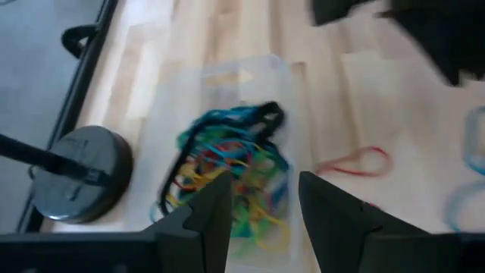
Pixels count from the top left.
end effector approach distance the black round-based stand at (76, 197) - 15.0 cm
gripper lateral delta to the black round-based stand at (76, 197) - left: 20.9 cm
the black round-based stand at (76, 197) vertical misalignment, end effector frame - down: 10.8 cm
